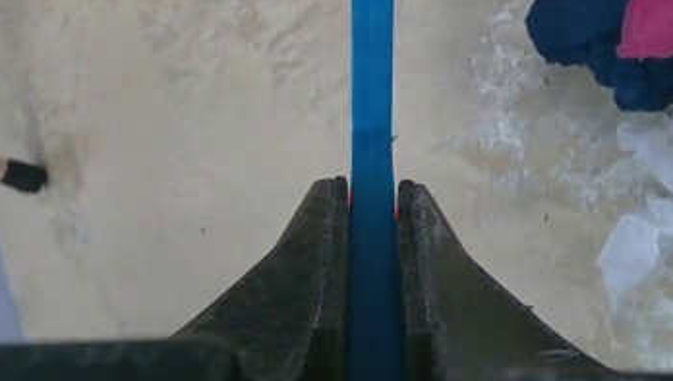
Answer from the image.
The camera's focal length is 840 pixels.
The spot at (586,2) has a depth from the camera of 23 cm.
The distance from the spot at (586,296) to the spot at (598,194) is 4 cm.
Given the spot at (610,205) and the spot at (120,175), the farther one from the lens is the spot at (120,175).
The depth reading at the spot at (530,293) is 29 cm.
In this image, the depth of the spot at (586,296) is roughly 27 cm.
